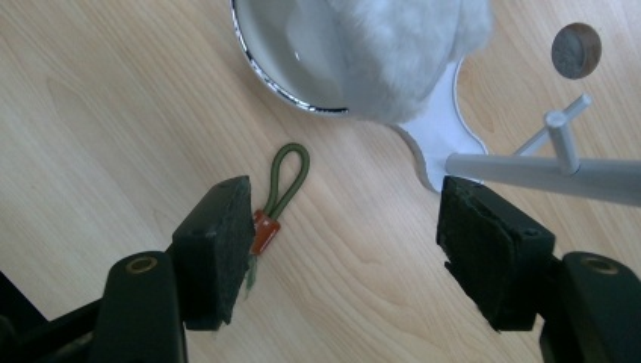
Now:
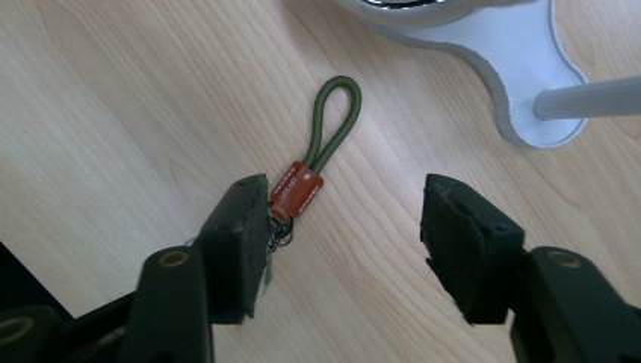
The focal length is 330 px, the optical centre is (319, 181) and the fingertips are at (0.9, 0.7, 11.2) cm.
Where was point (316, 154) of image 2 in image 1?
[274, 204]
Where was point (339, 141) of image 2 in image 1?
[292, 193]
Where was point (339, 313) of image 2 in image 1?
[295, 333]
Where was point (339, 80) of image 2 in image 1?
[292, 146]
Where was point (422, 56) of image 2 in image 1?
[359, 126]
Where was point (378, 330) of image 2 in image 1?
[329, 347]
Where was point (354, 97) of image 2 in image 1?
[304, 159]
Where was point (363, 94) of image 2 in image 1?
[311, 156]
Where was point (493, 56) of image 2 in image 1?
[412, 128]
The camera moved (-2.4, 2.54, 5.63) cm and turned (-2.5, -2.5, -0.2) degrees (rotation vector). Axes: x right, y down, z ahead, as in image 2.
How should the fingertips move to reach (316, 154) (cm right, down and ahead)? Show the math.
In image 1: (274, 204)
Lens distortion: small
Without the rotation = (274, 204) rotated by (2.5, 2.5, 0.2) degrees = (289, 189)
Shift in y = 189 − 154 = 35 px
Pixels from centre = 189 − 181 = 8 px
Depth = (focal length × move down − pixels from centre × move ahead) / shift = (330 × 2.54 − 8 × 5.63) / 35 = (838.2 − 45.04) / 35 = 793.16 / 35 = 22.7 cm
Right of the camera = (x − centre x) × depth / focal length = (316 − 319) × 22.7 / 330 = -0.2 cm
Down from the camera = (y − centre y) × depth / focal length = (154 − 181) × 22.7 / 330 = -1.9 cm
Offset = (right, down, depth) − fingertips = (-0.2, -1.9, 22.7) − (0.9, 0.7, 11.2) = (-1.1, -2.6, 11.5) cm
Is that point where the fingertips would close? no
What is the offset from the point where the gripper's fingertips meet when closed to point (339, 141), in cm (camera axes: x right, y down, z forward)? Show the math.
In image 1: (292, 193)
Lens distortion: small
Without the rotation = (292, 193) rotated by (2.5, 2.5, 0.2) degrees = (306, 179)
Shift in y = 179 − 141 = 38 px
Pixels from centre = 179 − 181 = -2 px
Depth = (focal length × move down − pixels from centre × move ahead) / shift = (330 × 2.54 − (-2) × 5.63) / 38 = (838.2 − (-11.26)) / 38 = 849.46 / 38 = 22.4 cm
Right of the camera = (x − centre x) × depth / focal length = (339 − 319) × 22.4 / 330 = 1.4 cm
Down from the camera = (y − centre y) × depth / focal length = (141 − 181) × 22.4 / 330 = -2.7 cm
Offset = (right, down, depth) − fingertips = (1.4, -2.7, 22.4) − (0.9, 0.7, 11.2) = (0.5, -3.4, 11.2) cm
Is that point where the fingertips would close? no
